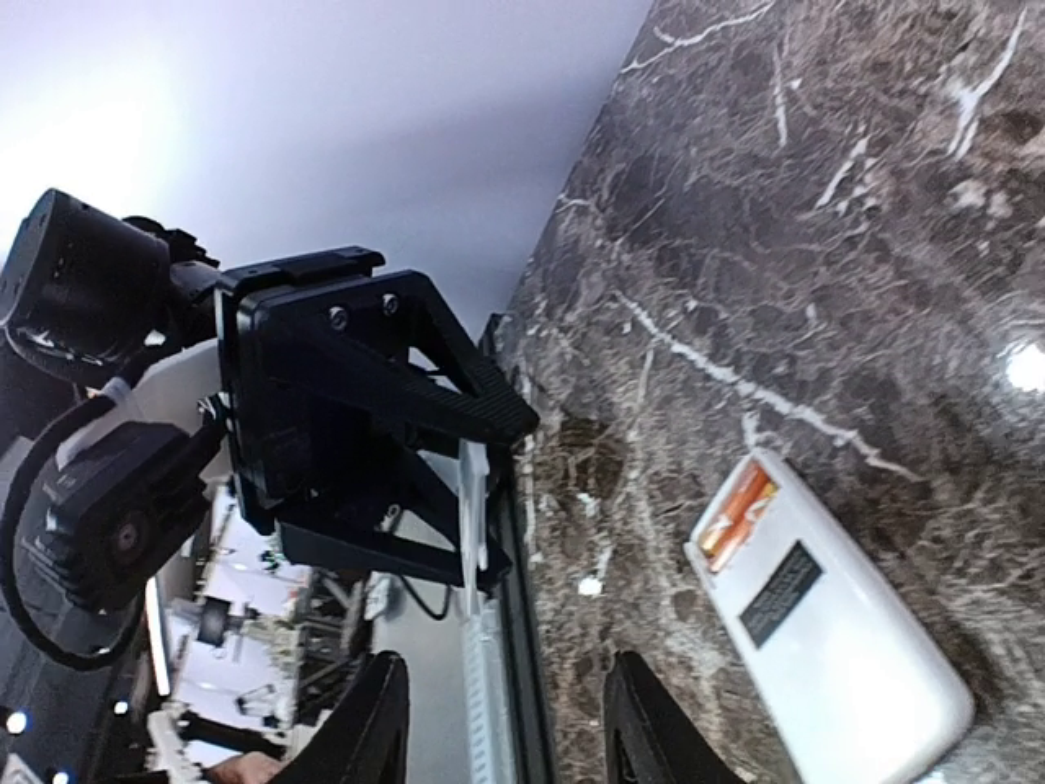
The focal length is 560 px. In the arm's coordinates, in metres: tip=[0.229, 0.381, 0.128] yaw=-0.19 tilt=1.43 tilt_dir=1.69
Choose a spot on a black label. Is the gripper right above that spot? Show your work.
Black label: pixel (795, 572)
Where the gripper would land: (841, 685)
Gap right in the picture ≈ -0.006 m
Gap up in the picture ≈ 0.042 m
Picture right, in the arm's axes = (cos(yaw), sin(yaw)) = (cos(-0.19), sin(-0.19)) = (0.982, -0.189)
Picture up, in the arm's axes = (-sin(yaw), cos(yaw)) = (0.189, 0.982)
Move = gap right · picture right + gap up · picture up = -0.006 · (0.982, -0.189) + 0.042 · (0.189, 0.982) = (0.002, 0.042) m
Goal = tip + move = (0.229, 0.381) + (0.002, 0.042) = (0.231, 0.423) m
Distance to move = √(0.002² + 0.042²) = 0.042 m
Lined up (within 0.02 m)? 0.042 ≥ 0.02, so no
